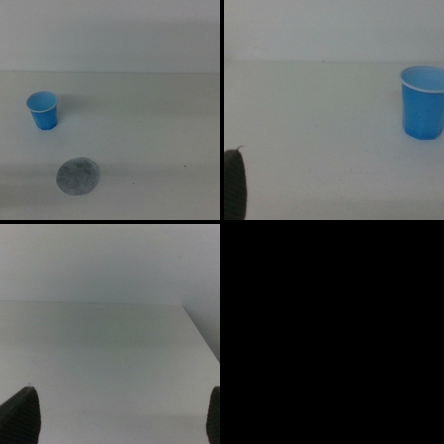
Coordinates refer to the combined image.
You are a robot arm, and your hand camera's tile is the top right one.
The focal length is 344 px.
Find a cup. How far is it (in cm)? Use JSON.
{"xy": [429, 101], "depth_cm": 39.5}
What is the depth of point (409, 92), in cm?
40.5
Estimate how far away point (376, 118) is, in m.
0.47
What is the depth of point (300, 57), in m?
0.65
